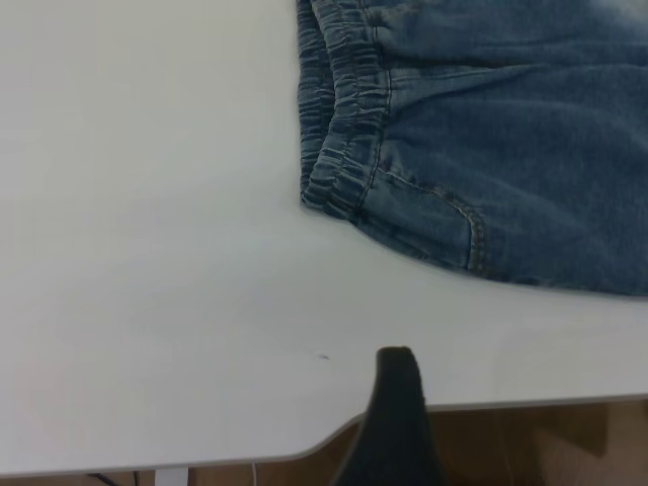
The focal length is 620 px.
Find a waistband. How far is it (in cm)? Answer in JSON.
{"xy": [342, 96], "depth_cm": 48.4}
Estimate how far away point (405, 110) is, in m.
0.48
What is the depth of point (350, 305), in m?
0.42
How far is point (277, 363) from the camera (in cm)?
40.0
